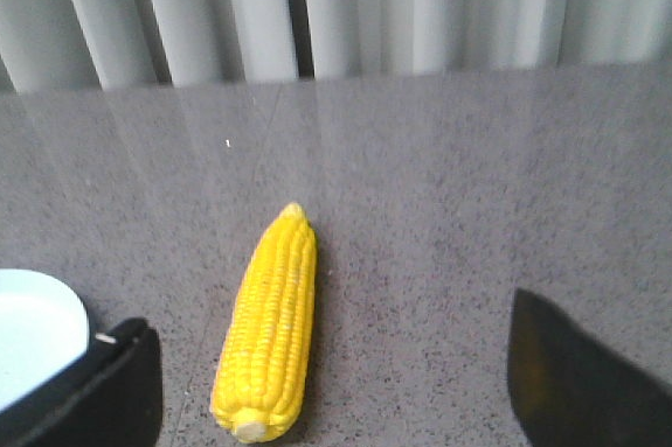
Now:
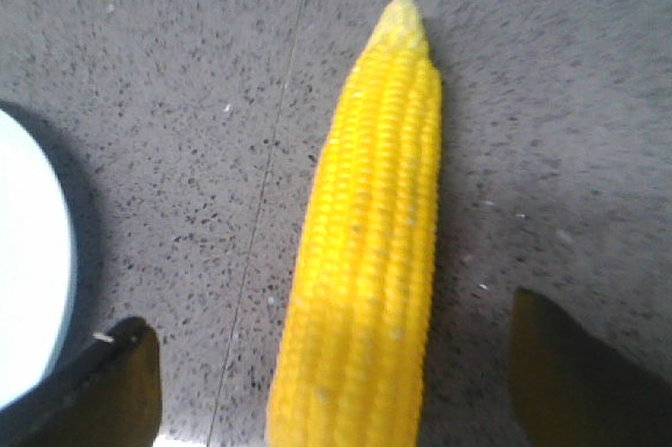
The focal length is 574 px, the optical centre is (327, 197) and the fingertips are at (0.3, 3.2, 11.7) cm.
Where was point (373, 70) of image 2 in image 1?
[276, 226]
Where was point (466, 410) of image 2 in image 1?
[342, 407]
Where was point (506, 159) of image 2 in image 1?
[359, 279]
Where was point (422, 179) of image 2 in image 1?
[302, 267]
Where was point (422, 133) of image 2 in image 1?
[302, 250]
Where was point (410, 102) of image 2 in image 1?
[296, 236]
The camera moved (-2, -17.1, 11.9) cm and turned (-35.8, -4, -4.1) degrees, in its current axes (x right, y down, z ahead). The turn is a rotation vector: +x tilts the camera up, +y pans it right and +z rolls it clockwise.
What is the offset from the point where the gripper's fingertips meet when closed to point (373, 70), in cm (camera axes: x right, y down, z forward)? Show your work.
Match in image 1: (276, 226)
Lens distortion: small
Without the rotation = (276, 226) rotated by (35.8, 4, 4.1) degrees = (324, -177)
Disparity in y = -177 - 70 = -247 px
Pixels from centre = -177 - 197 = -374 px
Depth = (focal length * move down - pixels from centre * move ahead) / disparity = (574 * (-17.1) - (-374) * 11.9) / (-247) = (-9815.4 - (-4450.6)) / (-247) = -5364.8 / (-247) = 21.7 cm
Right of the camera = (x - centre x) * depth / focal length = (373 - 327) * 21.7 / 574 = 1.7 cm
Down from the camera = (y - centre y) * depth / focal length = (70 - 197) * 21.7 / 574 = -4.8 cm
Offset = (right, down, depth) - fingertips = (1.7, -4.8, 21.7) - (0.3, 3.2, 11.7) = (1.4, -8.0, 10.0) cm
Between the fingers? no
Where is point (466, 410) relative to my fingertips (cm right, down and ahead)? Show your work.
Match in image 1: (342, 407)
Lens distortion: small
Without the rotation = (342, 407) rotated by (35.8, 4, 4.1) degrees = (381, 38)
Disparity in y = 38 - 410 = -372 px
Pixels from centre = 38 - 197 = -159 px
Depth = (focal length * move down - pixels from centre * move ahead) / disparity = (574 * (-17.1) - (-159) * 11.9) / (-372) = (-9815.4 - (-1892.1)) / (-372) = -7923.3 / (-372) = 21.3 cm
Right of the camera = (x - centre x) * depth / focal length = (466 - 327) * 21.3 / 574 = 5.2 cm
Down from the camera = (y - centre y) * depth / focal length = (410 - 197) * 21.3 / 574 = 7.9 cm
Offset = (right, down, depth) - fingertips = (5.2, 7.9, 21.3) - (0.3, 3.2, 11.7) = (4.9, 4.7, 9.6) cm
Between the fingers? no
